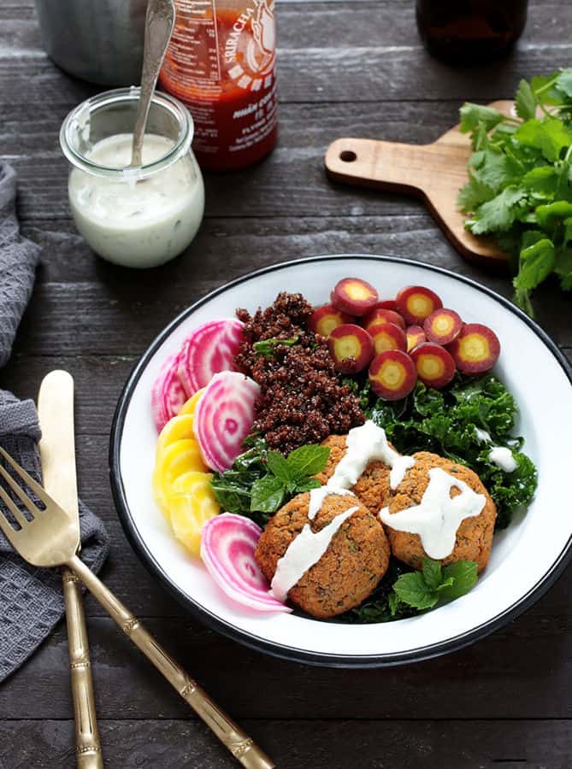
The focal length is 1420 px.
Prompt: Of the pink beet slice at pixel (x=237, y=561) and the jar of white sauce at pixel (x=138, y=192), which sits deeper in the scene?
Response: the jar of white sauce

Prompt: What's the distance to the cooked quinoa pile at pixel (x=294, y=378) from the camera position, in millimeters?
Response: around 737 millimeters

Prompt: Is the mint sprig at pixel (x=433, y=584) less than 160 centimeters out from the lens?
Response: yes

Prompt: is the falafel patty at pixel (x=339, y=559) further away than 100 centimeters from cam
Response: no

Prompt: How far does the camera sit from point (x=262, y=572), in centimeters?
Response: around 69.2 centimeters

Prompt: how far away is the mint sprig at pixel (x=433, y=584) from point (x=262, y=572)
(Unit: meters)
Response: around 0.084 meters

